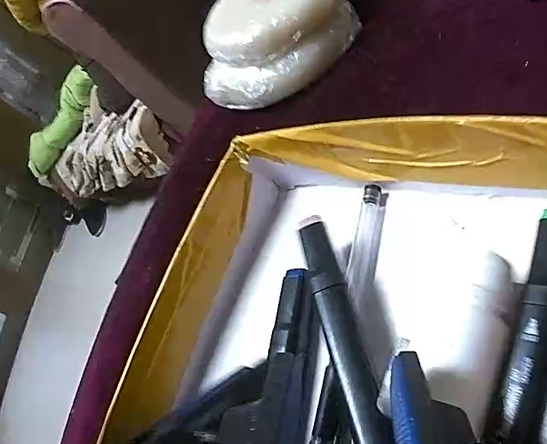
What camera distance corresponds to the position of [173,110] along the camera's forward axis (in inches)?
51.98

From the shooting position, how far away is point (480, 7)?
225mm

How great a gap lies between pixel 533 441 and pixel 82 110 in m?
2.12

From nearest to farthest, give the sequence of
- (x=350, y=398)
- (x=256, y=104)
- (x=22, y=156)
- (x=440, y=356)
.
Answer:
(x=440, y=356)
(x=350, y=398)
(x=256, y=104)
(x=22, y=156)

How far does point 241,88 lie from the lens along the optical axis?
0.994 feet

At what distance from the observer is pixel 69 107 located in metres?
1.95

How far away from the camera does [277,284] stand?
22.0 centimetres

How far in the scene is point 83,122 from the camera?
192.9cm

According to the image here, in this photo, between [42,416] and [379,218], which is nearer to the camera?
[379,218]

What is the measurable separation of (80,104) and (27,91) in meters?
0.98

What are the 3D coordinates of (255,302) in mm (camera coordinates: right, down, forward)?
(-9, 39, 224)

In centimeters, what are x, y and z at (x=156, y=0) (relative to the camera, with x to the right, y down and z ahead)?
(-33.1, -60.0, 115.2)

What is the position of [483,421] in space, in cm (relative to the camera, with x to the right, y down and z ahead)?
(6.0, 5.8, 11.7)

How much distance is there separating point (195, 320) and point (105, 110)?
172.8cm

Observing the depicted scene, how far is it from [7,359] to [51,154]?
1325 millimetres

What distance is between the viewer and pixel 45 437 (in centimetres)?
181.6

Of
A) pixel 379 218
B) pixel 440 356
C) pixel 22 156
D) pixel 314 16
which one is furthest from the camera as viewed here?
pixel 22 156

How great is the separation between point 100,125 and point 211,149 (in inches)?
63.90

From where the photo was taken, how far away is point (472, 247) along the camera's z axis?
0.16m

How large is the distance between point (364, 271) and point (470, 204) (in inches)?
2.02

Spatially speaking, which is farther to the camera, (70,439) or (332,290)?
(70,439)

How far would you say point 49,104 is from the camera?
104.74 inches

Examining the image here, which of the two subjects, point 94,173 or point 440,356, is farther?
point 94,173
